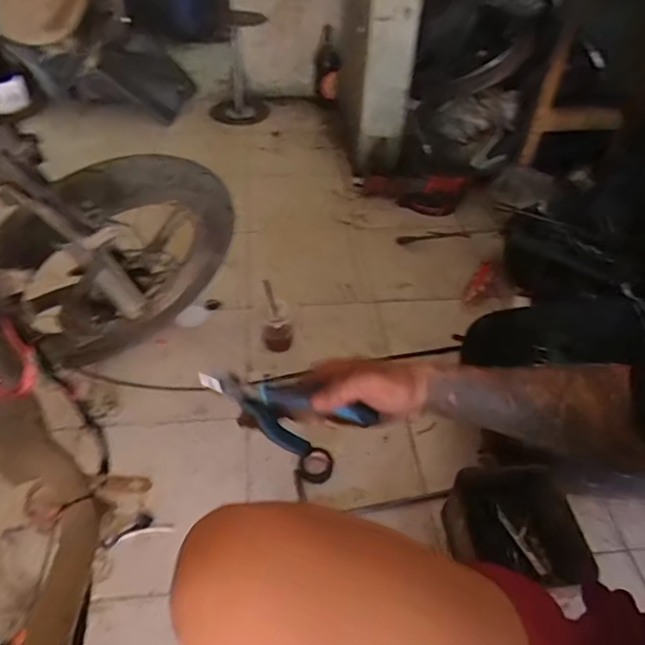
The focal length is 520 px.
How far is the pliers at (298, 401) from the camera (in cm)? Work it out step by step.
Edges: (198, 374), (372, 425)
Actual size across the line of sight ≈ 16.8 cm
Size in pixels = √((372 − 198)² + (425 − 374)²) = 181 px
Depth = focal length × actual size ÷ size in pixels = 520 × 16.8 ÷ 181 = 48.3 cm
